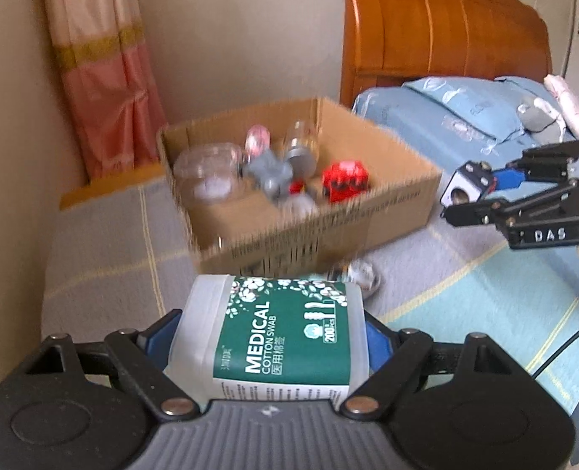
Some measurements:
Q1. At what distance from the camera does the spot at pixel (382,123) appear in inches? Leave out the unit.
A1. 37

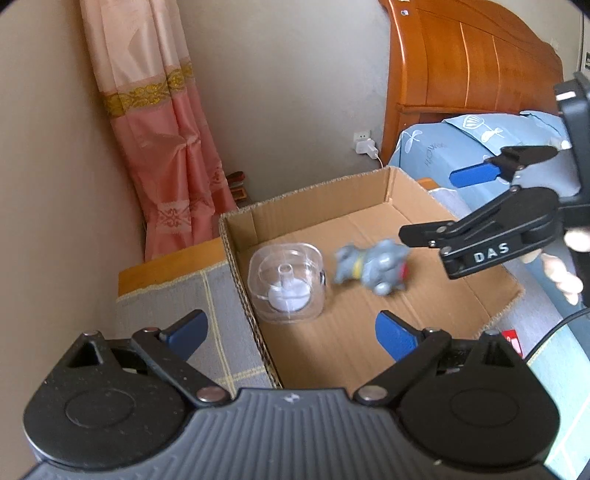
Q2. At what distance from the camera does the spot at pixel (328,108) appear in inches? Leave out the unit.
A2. 38

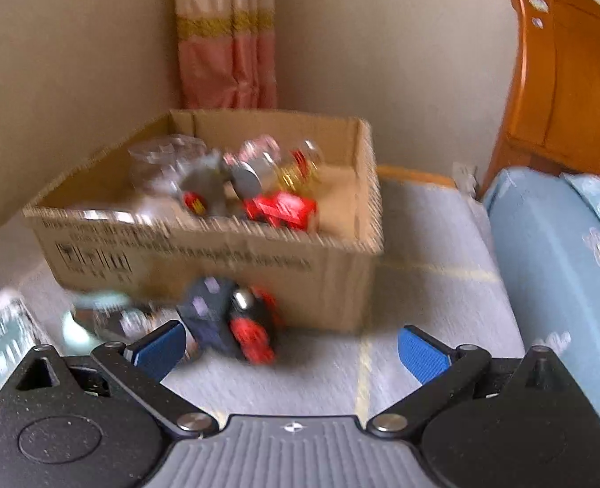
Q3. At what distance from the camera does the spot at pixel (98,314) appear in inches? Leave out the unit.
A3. 7

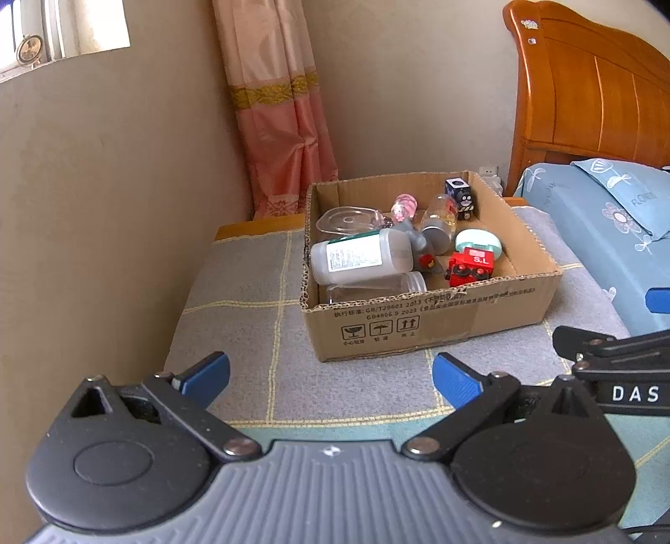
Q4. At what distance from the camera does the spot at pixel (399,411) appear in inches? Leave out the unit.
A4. 10

